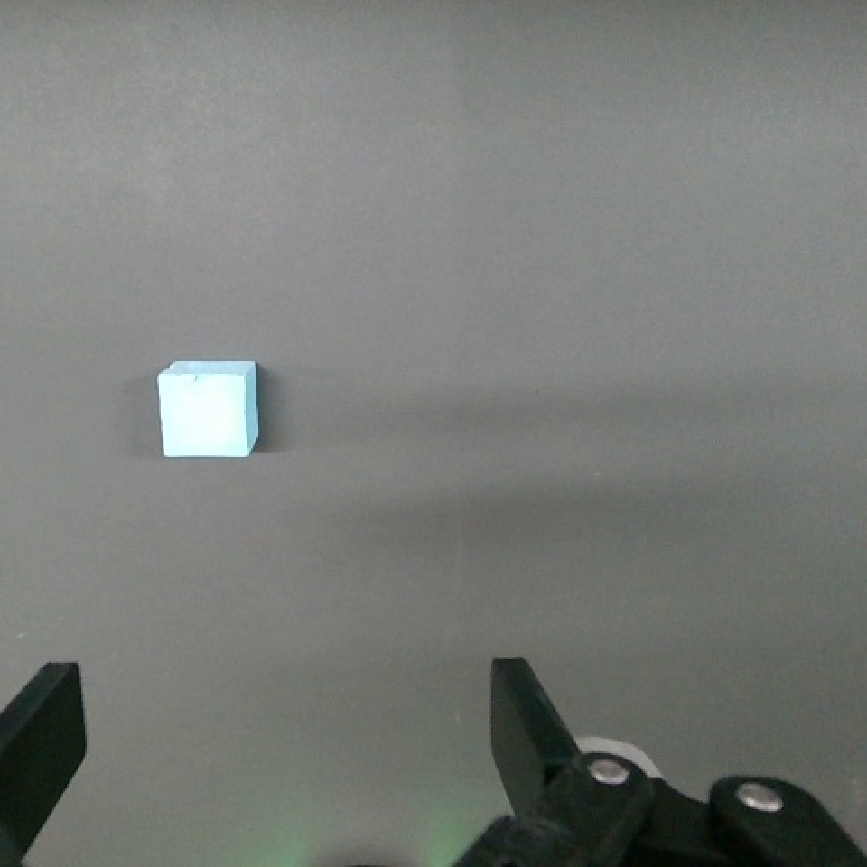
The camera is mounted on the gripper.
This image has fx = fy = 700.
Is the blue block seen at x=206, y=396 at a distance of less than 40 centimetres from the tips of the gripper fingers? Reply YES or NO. YES
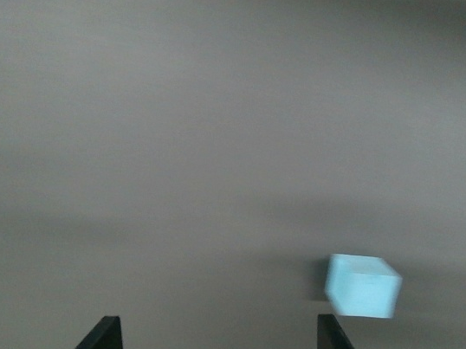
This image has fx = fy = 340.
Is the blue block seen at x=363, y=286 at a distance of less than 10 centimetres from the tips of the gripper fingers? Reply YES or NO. NO
